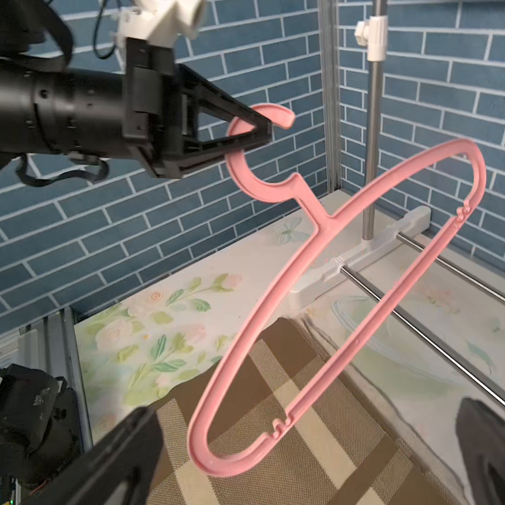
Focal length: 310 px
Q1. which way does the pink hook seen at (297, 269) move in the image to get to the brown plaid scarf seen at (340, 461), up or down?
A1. down

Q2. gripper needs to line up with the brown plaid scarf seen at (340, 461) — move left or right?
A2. right

